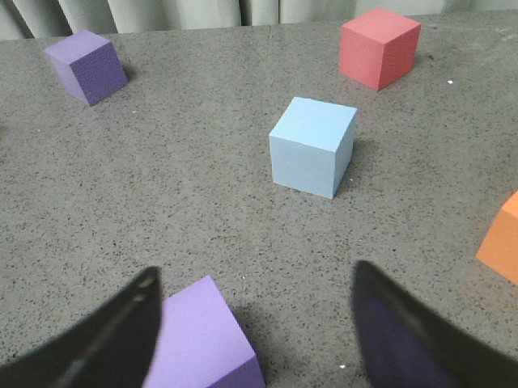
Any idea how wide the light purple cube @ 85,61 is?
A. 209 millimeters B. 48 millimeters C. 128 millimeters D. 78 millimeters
D
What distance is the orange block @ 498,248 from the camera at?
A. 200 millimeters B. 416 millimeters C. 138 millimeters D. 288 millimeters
D
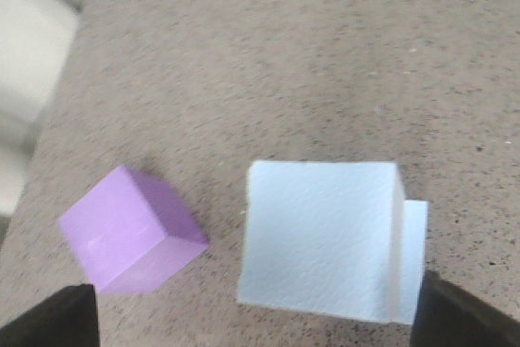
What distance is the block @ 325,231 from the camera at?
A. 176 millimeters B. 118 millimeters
A
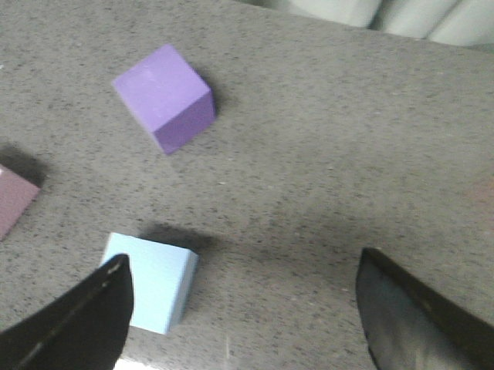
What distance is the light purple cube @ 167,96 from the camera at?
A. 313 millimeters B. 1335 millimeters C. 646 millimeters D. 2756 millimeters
A
